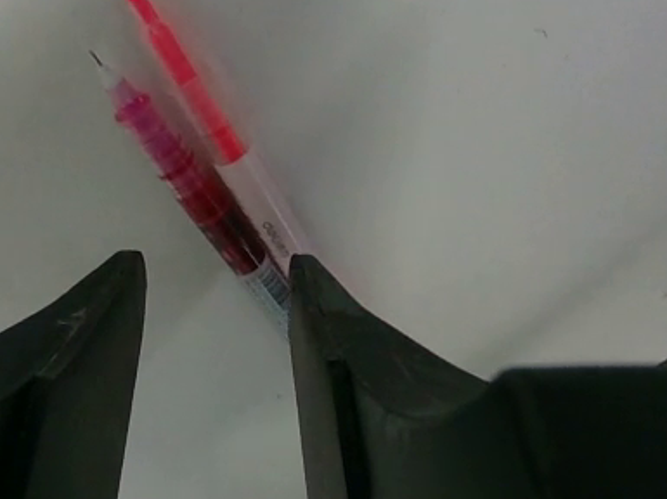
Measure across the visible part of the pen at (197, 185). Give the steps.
True size ≈ 1.1 cm
Edge pixels: (178, 200), (216, 172)
Size in pixels = √((216 − 178)² + (200 − 172)²) = 47 px
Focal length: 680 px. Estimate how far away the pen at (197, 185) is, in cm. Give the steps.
Depth = focal length × true size / size in pixels = 680 × 1.1 / 47 = 15.9 cm
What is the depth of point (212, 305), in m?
0.18
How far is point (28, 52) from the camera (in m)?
0.14
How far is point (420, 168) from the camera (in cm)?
15.5
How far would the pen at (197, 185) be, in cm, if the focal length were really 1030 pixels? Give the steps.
Depth = focal length × true size / size in pixels = 1030 × 1.1 / 47 = 24.1 cm
